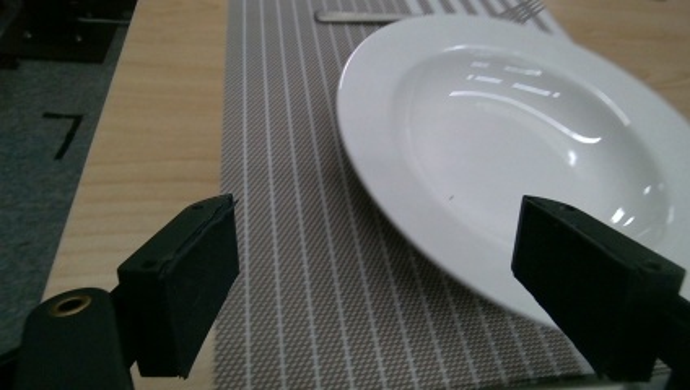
deeper object, the white plate seen at (x=523, y=155) vs the grey striped placemat seen at (x=311, y=268): the white plate
shallower of the surface at (x=441, y=127) and the surface at (x=378, y=169): the surface at (x=378, y=169)
line length the white plate seen at (x=523, y=155) to the grey striped placemat seen at (x=311, y=268): 0.15 m
farther item, the surface at (x=332, y=363) vs the surface at (x=485, y=114): the surface at (x=485, y=114)
